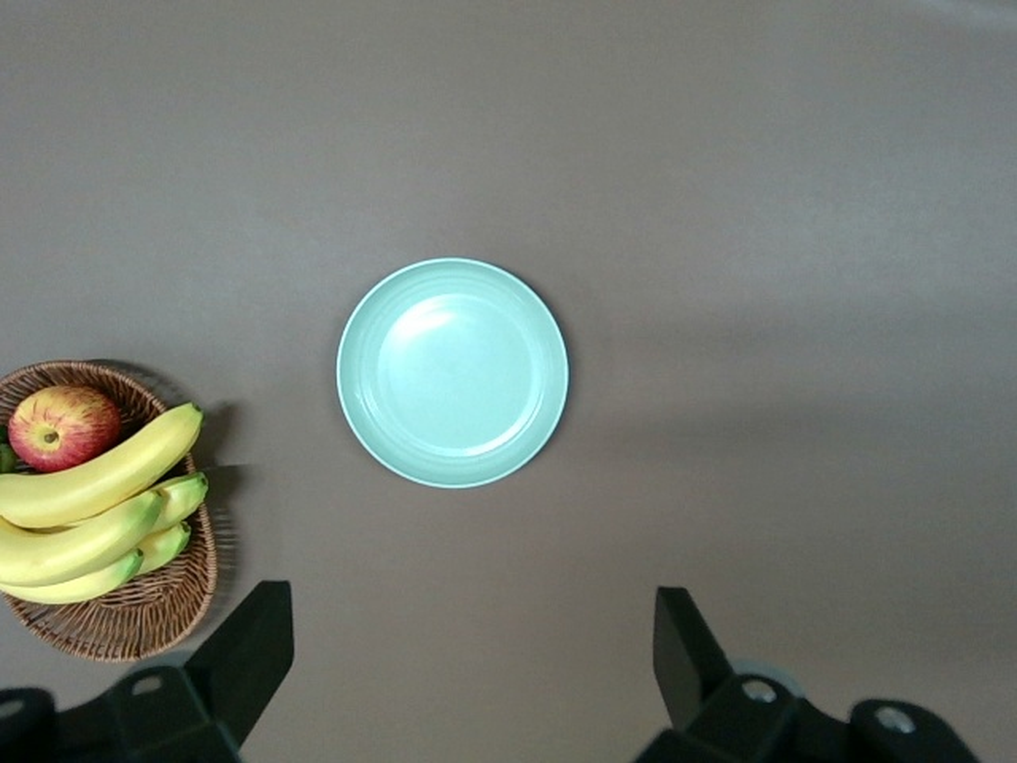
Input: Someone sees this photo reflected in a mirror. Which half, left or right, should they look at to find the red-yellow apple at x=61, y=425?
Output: right
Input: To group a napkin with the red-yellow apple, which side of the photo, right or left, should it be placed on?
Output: left
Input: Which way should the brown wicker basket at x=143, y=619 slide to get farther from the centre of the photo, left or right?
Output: left
